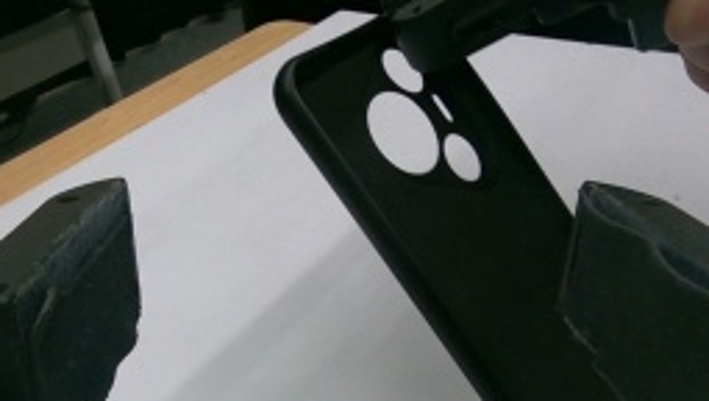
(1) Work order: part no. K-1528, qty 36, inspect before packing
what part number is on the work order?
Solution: The part number is K-1528.
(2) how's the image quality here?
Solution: A bit soft and grainy.
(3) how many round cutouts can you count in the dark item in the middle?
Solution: There are three round cutouts.
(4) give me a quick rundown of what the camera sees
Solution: A black phone case with camera cutouts is held up at an angle over a white surface, with a dark gripper-like part and some fingertips at the top right. Two dark gripper jaws sit at the left and right edges. A wood-coloured edge and a dark background show at the upper left.
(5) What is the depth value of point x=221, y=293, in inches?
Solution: 12.3in
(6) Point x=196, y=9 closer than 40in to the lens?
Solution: no
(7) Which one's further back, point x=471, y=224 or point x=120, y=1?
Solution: point x=120, y=1
